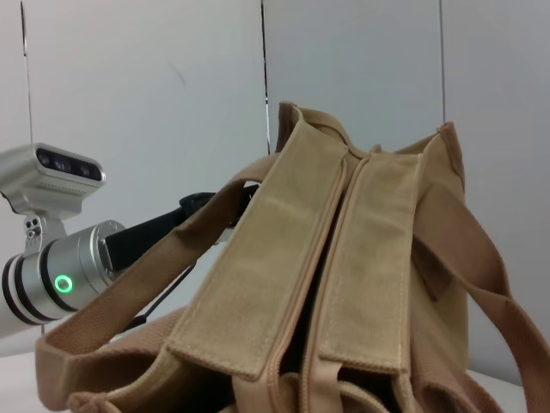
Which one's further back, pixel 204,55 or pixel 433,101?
pixel 204,55

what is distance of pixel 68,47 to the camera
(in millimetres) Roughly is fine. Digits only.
817

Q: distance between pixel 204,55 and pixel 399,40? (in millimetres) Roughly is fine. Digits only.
359

